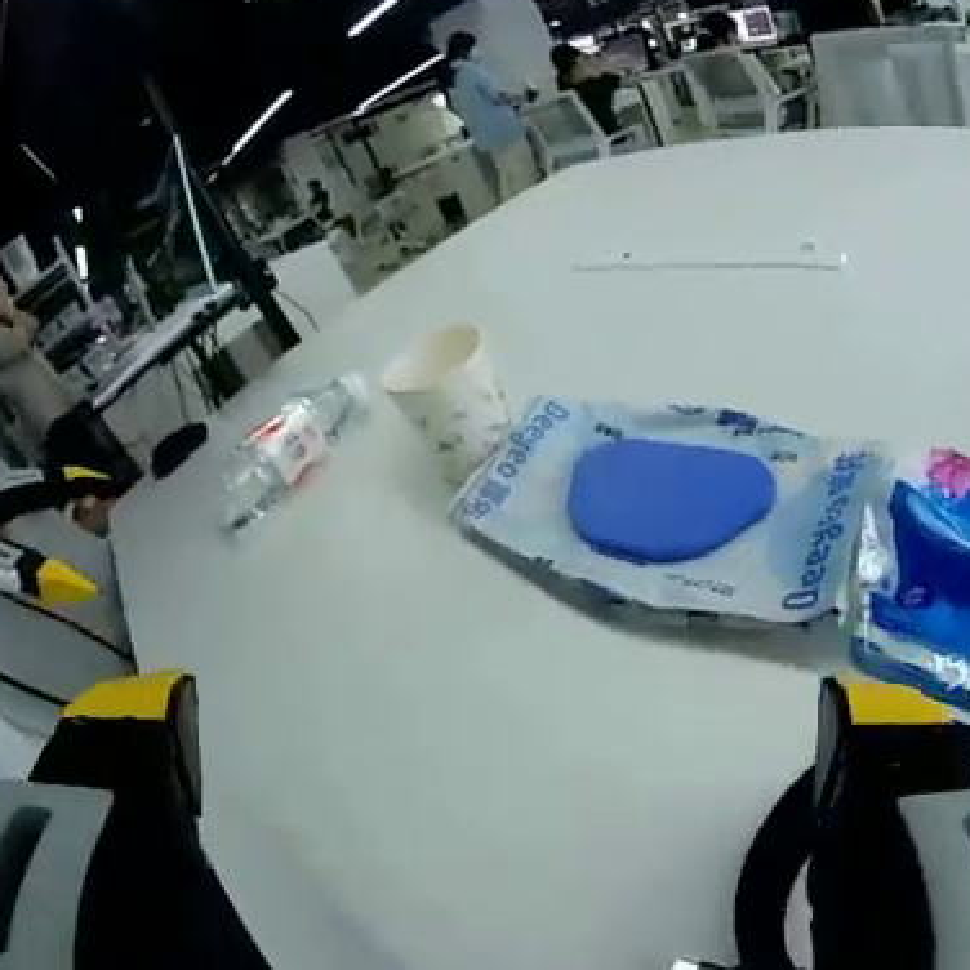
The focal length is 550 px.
- Would the cup at (442, 385) take up more of the picture if it were relocated to the bottle at (297, 437)'s position?
- No.
- Which side edge of the image is the bottle at (297, 437) not close to, left or right?
- Right.
